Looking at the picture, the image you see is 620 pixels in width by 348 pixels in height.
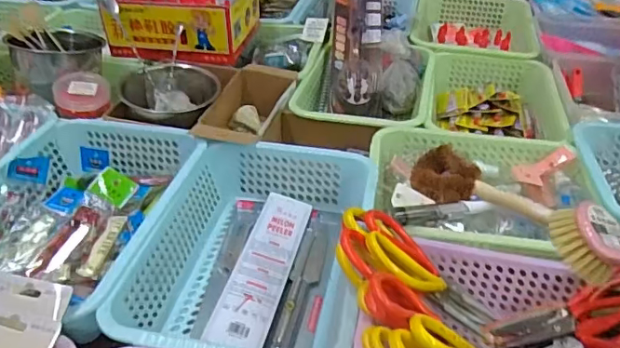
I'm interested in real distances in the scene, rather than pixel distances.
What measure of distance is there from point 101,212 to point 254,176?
21.3 cm

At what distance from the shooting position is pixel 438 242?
0.602 metres

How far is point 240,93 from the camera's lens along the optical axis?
941mm

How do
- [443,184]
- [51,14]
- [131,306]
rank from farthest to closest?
1. [51,14]
2. [443,184]
3. [131,306]

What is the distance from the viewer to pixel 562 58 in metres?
0.984

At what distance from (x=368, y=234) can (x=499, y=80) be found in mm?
654

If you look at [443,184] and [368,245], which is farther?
[443,184]

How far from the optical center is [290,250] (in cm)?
67.6

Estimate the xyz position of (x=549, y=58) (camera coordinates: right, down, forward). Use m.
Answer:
(0.456, -0.220, 0.994)

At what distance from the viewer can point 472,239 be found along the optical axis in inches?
23.31

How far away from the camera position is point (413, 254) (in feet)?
1.930

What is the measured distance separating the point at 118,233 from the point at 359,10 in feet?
2.113

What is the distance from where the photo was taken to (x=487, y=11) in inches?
51.27

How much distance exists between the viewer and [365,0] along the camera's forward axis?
1.090m

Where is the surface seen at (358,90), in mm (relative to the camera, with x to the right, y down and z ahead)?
(85, -144, 906)

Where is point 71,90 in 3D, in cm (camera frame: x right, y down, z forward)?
(-37.7, -13.1, 82.4)

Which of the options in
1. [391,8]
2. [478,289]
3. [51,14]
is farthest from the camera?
[391,8]

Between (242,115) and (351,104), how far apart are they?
202 millimetres

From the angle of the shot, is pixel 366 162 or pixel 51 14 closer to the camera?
pixel 366 162

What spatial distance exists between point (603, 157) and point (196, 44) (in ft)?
2.342

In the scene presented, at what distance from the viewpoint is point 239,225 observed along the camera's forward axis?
72.8cm

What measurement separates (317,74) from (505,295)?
1.791ft

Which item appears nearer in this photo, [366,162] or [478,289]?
[478,289]
